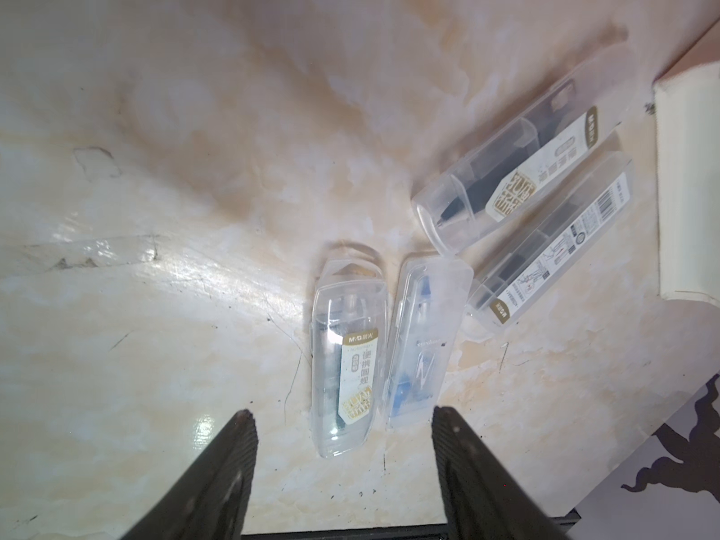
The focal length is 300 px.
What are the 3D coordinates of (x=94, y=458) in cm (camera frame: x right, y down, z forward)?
(-15.0, 9.9, 16.3)

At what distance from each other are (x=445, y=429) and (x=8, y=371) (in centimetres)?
18.4

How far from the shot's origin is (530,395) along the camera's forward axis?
1.069 ft

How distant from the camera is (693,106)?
190mm

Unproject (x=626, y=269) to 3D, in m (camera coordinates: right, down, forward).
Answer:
(0.232, -0.001, 0.280)

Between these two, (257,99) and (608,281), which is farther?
(608,281)

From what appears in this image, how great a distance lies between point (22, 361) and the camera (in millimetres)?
126

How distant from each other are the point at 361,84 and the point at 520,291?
155mm

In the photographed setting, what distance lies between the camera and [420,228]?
6.94 inches

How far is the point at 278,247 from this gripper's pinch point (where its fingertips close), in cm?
8.5

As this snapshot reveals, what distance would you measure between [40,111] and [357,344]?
160 millimetres

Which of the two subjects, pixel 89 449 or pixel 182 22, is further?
pixel 89 449

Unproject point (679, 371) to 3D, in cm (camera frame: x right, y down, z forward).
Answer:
(45.1, 13.4, 46.2)

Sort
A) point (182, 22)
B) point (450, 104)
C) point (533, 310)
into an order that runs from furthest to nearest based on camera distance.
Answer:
1. point (533, 310)
2. point (450, 104)
3. point (182, 22)

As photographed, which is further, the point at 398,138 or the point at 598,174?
the point at 598,174

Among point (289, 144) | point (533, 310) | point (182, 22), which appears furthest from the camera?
point (533, 310)

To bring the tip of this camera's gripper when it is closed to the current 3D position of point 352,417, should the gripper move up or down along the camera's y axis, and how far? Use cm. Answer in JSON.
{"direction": "down", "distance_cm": 4.4}

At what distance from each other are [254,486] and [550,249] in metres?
0.261

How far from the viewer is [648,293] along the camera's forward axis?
316 millimetres

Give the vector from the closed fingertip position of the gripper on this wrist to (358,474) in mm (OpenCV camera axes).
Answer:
(4, 122, 177)

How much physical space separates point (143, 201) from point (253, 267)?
5.3 cm

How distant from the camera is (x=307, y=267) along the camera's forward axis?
0.522 ft

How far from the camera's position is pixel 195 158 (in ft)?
0.381

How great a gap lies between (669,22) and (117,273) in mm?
310

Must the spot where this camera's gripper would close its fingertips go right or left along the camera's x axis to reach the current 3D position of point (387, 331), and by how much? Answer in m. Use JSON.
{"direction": "right", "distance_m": 0.022}

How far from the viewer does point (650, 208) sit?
25.1 cm

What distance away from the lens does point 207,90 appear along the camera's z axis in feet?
0.354
